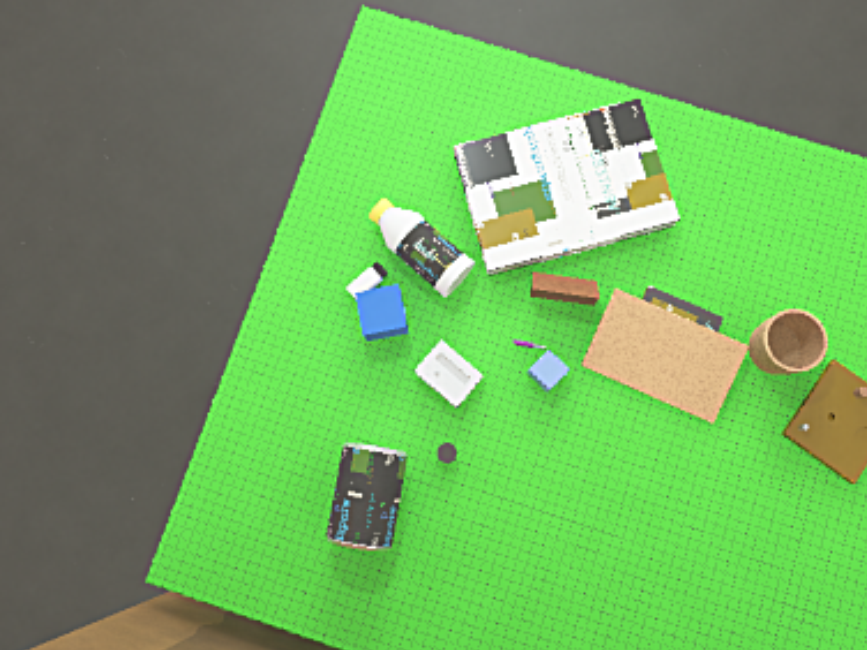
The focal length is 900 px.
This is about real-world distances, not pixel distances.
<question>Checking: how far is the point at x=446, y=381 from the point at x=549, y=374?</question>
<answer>Roughly 12.0 cm.</answer>
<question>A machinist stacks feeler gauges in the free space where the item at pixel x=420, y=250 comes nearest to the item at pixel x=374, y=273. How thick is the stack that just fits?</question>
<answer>Roughly 2.2 cm.</answer>
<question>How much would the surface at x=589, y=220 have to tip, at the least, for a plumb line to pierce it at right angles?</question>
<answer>Roughly 0 degrees.</answer>
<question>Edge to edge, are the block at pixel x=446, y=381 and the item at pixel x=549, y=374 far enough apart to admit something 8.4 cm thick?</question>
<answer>No.</answer>
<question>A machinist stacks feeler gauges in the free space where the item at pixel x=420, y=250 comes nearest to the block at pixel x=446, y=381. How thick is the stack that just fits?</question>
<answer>Roughly 5.2 cm.</answer>
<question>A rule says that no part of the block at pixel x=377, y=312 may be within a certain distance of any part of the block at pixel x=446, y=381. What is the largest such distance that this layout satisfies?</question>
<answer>Roughly 3.8 cm.</answer>
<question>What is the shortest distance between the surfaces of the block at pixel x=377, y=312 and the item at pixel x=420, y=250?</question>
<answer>Roughly 2.8 cm.</answer>
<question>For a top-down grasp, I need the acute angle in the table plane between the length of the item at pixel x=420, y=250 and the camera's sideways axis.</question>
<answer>Roughly 42 degrees.</answer>
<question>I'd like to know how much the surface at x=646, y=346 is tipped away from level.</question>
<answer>Roughly 15 degrees.</answer>
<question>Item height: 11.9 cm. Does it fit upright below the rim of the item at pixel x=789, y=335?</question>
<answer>No.</answer>
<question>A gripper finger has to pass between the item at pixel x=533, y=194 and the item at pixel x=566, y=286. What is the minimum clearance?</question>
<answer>Roughly 0.9 cm.</answer>
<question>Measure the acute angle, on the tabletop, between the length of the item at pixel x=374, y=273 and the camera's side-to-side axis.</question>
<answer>Roughly 42 degrees.</answer>
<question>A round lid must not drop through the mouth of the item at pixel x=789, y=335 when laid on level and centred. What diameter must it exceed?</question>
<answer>Roughly 6.4 cm.</answer>
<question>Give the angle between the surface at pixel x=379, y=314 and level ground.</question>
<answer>Roughly 0 degrees.</answer>
